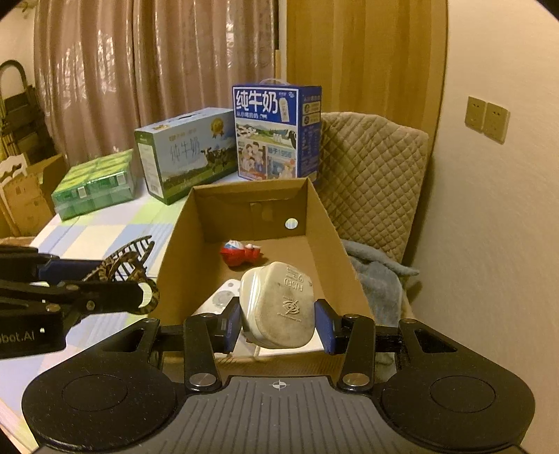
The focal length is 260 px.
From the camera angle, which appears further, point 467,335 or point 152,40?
point 152,40

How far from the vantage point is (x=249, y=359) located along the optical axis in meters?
0.192

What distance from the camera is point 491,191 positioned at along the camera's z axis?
49.0cm

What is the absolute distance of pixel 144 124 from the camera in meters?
1.341

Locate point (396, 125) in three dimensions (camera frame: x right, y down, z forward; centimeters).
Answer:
(34.5, -34.1, 65.8)

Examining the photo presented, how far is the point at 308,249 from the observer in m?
0.502

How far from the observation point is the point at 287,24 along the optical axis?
523 millimetres

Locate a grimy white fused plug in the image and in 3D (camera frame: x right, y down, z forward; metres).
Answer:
(277, 306), at (-0.001, 0.031, 0.126)

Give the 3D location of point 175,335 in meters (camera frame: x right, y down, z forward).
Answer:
(-0.037, 0.033, 0.084)

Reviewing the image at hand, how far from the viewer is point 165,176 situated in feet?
2.003

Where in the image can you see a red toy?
(241, 253)

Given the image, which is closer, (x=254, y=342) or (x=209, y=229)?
(x=254, y=342)

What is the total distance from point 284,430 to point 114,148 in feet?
6.542

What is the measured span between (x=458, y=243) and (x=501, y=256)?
188 mm

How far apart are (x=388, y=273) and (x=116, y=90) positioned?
1828 millimetres

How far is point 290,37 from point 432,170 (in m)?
0.625

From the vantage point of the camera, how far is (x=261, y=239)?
526 millimetres

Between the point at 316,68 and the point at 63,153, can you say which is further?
the point at 63,153

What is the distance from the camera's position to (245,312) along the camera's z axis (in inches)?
4.79
